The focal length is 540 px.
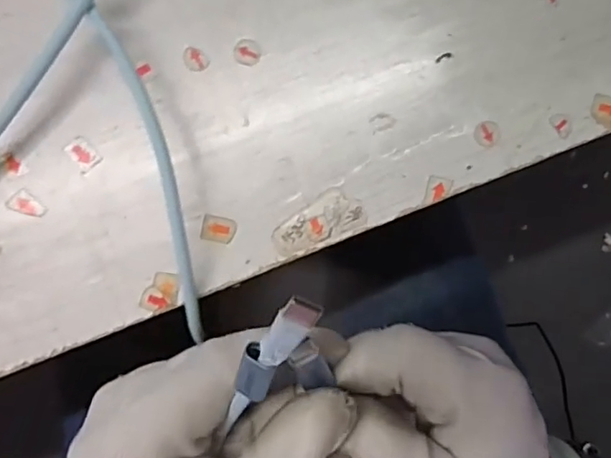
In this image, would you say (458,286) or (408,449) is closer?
(408,449)

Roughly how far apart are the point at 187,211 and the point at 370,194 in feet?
0.220

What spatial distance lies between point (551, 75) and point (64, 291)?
7.76 inches

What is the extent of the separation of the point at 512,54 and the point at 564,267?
0.830m

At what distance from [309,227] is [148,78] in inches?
3.15

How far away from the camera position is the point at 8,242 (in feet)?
0.714

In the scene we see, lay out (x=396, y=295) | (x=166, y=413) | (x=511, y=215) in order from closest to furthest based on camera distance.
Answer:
1. (x=166, y=413)
2. (x=396, y=295)
3. (x=511, y=215)

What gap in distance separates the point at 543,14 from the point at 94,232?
18.6 cm

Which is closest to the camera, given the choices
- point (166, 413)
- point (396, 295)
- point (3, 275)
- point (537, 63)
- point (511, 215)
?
point (166, 413)

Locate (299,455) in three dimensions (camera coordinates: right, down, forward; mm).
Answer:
(-1, 66, 167)

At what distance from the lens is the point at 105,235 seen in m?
0.214

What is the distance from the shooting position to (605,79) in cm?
18.8

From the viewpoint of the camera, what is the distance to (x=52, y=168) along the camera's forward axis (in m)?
0.213

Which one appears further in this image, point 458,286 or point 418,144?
point 458,286

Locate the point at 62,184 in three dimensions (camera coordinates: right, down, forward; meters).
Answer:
(-0.086, -0.017, 0.214)

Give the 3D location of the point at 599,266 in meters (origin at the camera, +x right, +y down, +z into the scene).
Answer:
(0.530, 0.069, 0.910)

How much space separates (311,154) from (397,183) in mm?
34

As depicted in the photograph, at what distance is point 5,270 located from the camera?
218 millimetres

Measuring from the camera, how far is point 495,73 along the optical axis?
19.4 cm

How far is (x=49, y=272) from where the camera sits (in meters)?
0.217

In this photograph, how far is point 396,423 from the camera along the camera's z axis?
18.5cm

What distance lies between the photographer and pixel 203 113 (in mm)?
207
